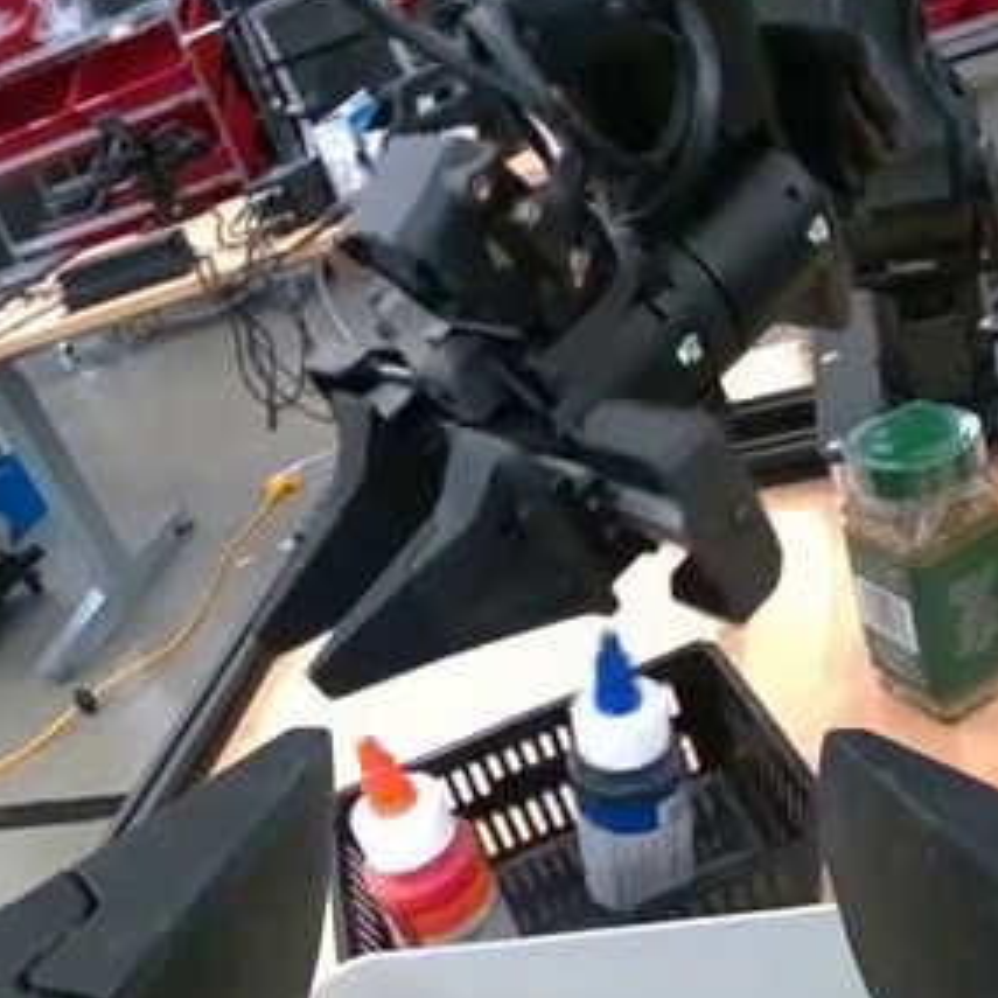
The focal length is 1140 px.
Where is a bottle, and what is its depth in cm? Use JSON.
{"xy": [428, 880], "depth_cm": 32.3}
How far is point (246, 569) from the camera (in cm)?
280.0
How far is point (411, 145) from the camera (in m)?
0.289
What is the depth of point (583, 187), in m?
0.293
